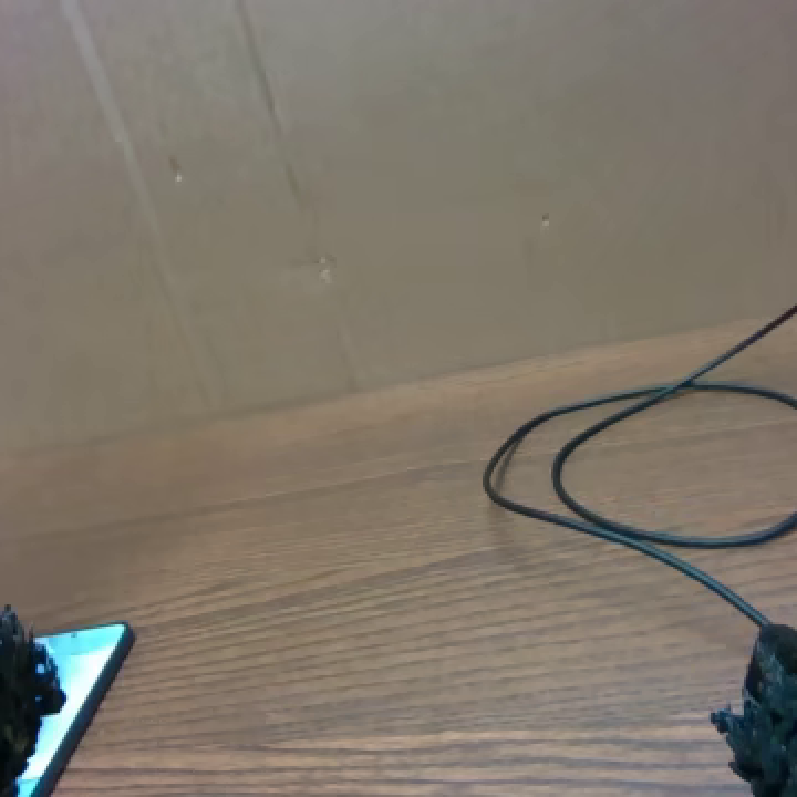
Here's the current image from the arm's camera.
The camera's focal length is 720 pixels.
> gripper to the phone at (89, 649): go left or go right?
Left
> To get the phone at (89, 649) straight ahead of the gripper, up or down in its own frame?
Down
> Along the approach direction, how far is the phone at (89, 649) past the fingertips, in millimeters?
Approximately 238 mm
